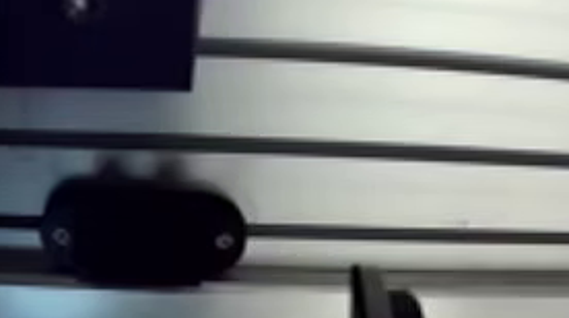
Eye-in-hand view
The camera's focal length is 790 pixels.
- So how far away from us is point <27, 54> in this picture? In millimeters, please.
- Somewhere near 268 millimeters.
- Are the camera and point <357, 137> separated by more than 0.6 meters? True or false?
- false
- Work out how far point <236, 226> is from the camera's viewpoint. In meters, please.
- Around 0.390 meters.
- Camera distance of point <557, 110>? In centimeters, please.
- Roughly 37.4 centimeters.
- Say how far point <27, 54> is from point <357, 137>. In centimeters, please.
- Approximately 16.7 centimeters.
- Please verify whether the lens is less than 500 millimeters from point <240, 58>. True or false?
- true
